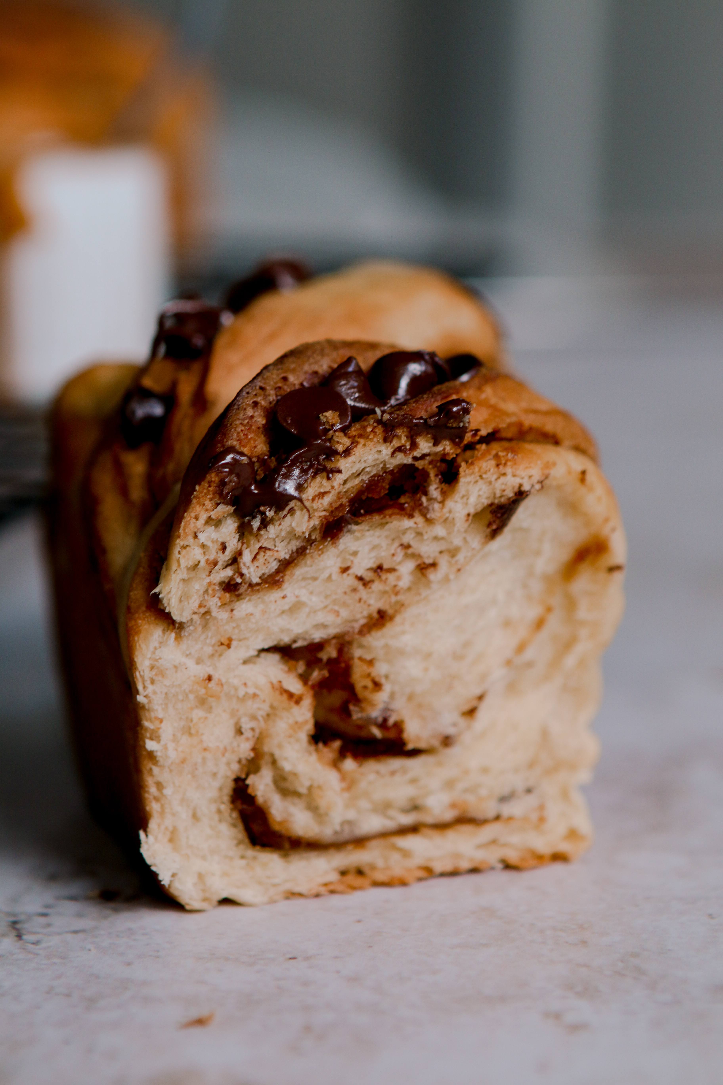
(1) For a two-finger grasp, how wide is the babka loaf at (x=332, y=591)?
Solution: 11.3cm
